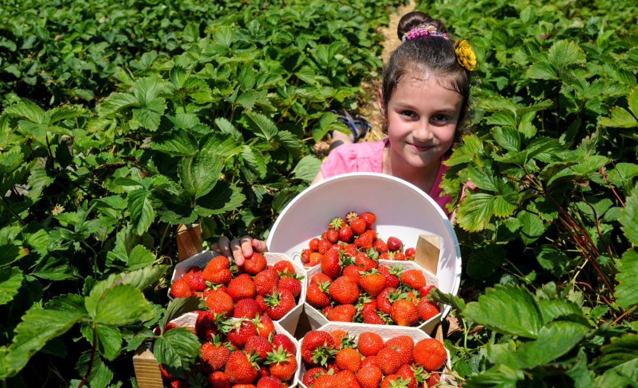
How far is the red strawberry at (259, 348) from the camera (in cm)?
58.5
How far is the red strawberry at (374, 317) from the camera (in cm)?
68.3
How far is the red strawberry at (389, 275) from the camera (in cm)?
74.5
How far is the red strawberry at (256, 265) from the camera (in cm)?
69.7
